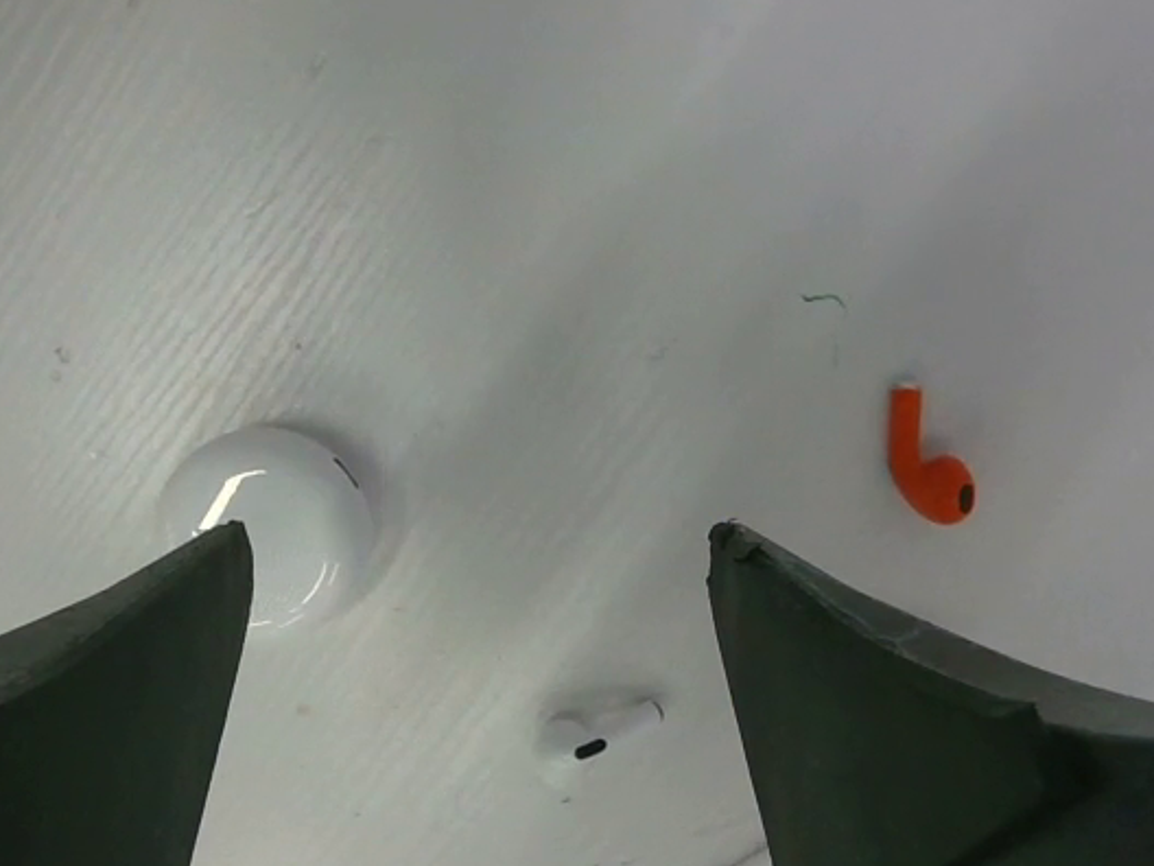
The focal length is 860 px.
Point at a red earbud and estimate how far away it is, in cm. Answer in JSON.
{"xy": [925, 469], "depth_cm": 19.0}
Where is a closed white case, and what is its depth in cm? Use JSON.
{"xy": [274, 519], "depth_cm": 18.7}
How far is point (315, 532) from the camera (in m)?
0.187
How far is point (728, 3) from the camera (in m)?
0.180
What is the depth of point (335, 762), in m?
0.216
